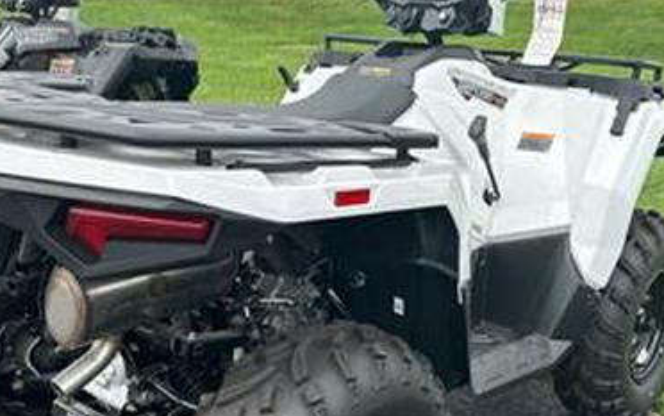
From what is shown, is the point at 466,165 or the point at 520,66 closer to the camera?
the point at 466,165

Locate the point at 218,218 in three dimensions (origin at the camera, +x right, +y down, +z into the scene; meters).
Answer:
(-0.23, 0.02, 1.94)

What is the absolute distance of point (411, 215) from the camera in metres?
2.45

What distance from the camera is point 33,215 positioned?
1.96 metres

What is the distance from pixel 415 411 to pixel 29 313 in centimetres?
130

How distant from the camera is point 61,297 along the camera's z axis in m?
2.09

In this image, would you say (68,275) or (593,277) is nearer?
(68,275)

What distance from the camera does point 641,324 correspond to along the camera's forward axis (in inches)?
144

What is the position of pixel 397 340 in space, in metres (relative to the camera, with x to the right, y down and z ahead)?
(0.16, 0.33, 2.40)

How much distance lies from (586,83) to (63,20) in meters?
3.42

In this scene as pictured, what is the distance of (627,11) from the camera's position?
21.6 metres

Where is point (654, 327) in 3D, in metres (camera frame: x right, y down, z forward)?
(1.24, 0.46, 3.72)

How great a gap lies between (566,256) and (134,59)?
2.98 metres

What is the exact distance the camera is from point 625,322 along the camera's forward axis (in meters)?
3.29

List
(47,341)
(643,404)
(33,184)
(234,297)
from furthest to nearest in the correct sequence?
(643,404) > (47,341) > (234,297) > (33,184)

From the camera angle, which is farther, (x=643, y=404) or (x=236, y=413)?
(x=643, y=404)

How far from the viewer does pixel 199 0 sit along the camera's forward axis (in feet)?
82.3

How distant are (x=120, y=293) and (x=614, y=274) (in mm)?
1894

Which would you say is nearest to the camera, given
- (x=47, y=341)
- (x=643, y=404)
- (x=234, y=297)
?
(x=234, y=297)

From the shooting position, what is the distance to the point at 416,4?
311 cm

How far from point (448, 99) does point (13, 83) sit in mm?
1235

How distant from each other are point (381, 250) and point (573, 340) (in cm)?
100

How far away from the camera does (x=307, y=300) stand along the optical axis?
2600mm
